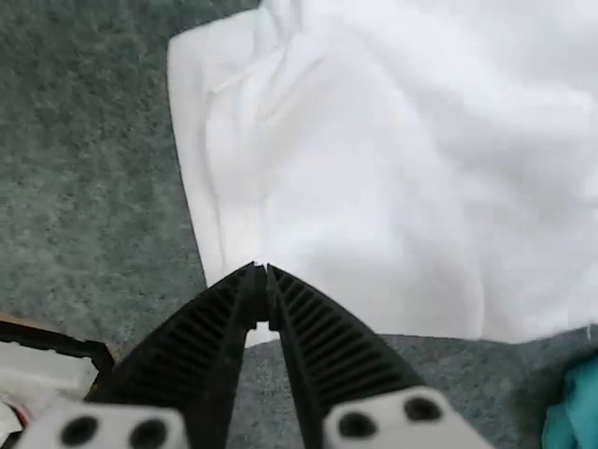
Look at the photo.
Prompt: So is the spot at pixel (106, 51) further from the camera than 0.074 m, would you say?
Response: Yes

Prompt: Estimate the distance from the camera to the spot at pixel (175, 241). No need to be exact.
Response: 0.17 m

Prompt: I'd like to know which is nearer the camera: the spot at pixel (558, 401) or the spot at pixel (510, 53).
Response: The spot at pixel (510, 53)

